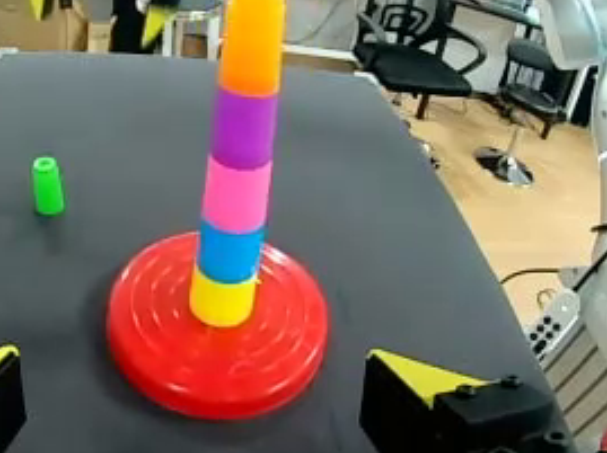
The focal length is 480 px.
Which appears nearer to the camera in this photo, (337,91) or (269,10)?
(269,10)

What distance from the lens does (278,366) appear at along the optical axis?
32.7 cm

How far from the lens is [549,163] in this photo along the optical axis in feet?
8.872

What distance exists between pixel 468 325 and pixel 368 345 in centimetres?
10.8

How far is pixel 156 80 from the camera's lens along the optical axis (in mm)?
744

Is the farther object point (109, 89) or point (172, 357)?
point (109, 89)

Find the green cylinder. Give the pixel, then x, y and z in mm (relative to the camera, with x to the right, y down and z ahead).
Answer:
[48, 185], at (-247, -37, 414)

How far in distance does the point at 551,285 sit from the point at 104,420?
1893 millimetres

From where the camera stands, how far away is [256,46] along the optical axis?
245 mm

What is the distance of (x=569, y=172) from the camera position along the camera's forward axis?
2.676 meters

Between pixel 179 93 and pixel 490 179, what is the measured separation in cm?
203.1

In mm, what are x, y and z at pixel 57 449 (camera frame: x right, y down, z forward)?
(-156, 154, 262)

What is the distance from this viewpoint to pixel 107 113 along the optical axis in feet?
2.047

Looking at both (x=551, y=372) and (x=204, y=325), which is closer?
(x=204, y=325)

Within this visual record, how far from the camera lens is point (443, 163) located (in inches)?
94.46

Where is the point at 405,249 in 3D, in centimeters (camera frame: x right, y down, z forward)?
(10.9, 2.5, 50.1)

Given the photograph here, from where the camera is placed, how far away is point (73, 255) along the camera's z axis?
1.328ft

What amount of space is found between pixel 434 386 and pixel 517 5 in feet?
10.786

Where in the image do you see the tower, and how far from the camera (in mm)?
(238, 143), 271 mm
